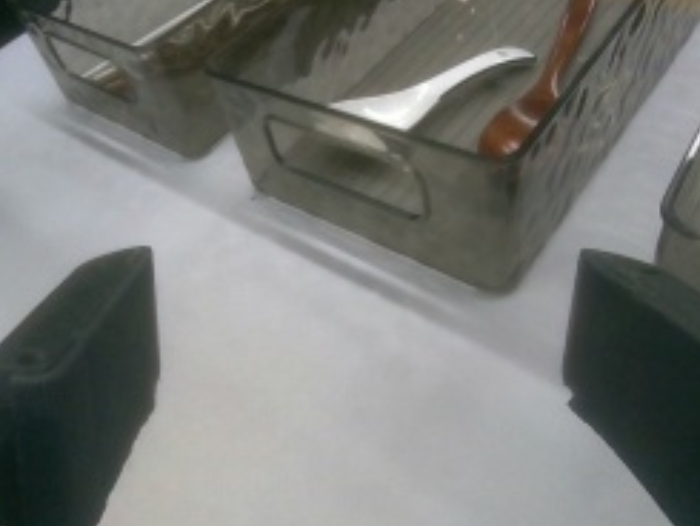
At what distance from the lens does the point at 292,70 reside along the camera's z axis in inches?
12.73

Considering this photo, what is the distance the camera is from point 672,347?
78mm

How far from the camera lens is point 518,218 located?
0.23m

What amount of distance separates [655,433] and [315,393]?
0.586 feet

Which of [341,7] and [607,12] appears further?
[607,12]

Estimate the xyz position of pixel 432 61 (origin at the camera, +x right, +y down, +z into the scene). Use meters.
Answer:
(0.050, -0.123, 0.378)

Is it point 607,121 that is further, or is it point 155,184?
point 155,184

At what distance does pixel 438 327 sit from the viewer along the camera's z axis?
0.26 meters

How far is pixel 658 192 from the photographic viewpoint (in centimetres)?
28.6

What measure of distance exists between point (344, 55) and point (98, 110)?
0.17 m

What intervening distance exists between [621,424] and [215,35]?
0.30 meters

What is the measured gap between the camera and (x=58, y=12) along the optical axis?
398 mm

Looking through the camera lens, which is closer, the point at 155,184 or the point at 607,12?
the point at 155,184

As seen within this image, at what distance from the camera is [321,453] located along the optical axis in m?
0.23

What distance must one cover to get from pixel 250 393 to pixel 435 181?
11.3cm

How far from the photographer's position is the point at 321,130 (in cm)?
25.1

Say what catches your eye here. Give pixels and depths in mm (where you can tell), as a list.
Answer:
- white spoon (430, 95): 334 mm
- brown wooden spoon (515, 124)

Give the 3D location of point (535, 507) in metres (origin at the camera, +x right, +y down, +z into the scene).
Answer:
(0.060, 0.080, 0.210)
